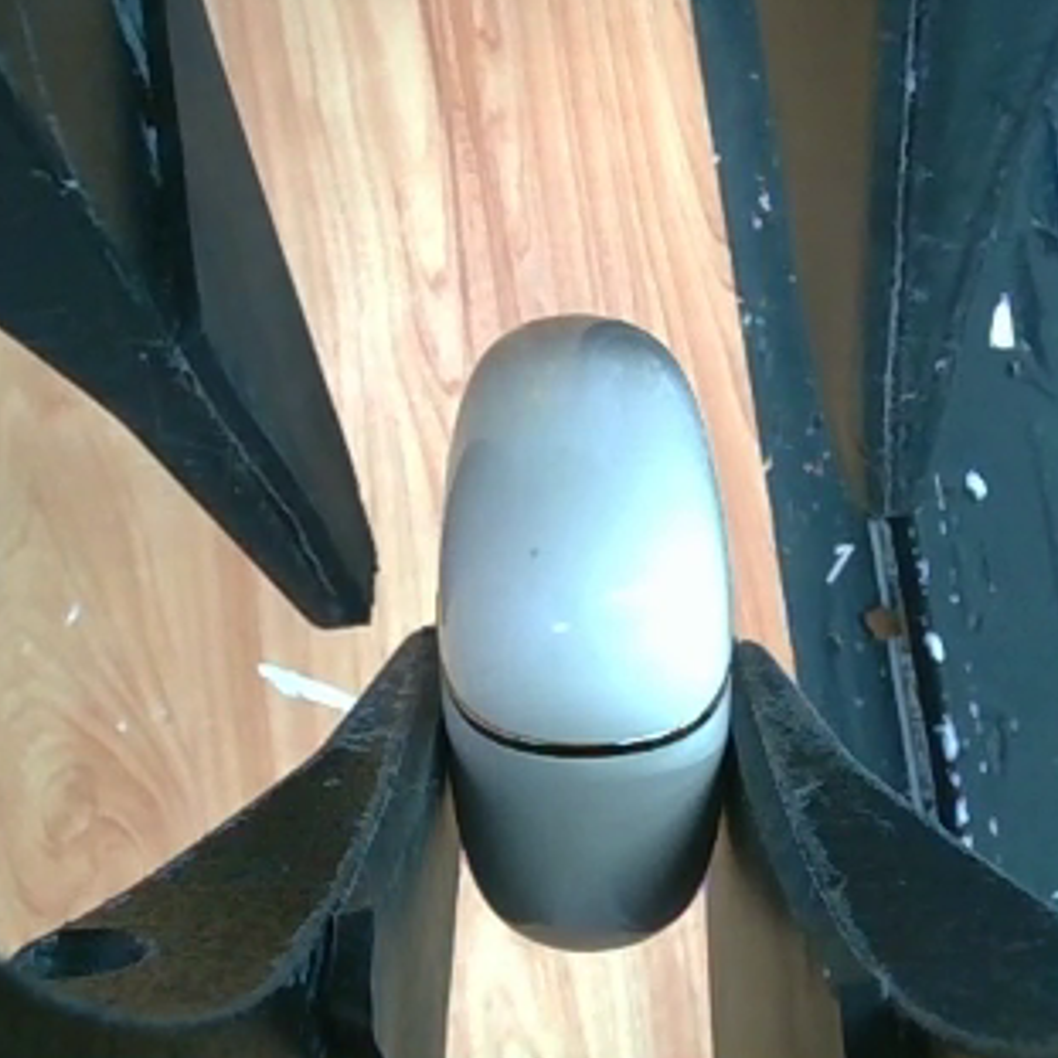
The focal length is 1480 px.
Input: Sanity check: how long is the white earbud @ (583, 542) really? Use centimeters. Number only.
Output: 5
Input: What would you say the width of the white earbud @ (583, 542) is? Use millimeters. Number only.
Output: 21
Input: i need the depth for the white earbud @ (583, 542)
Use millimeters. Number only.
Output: 106
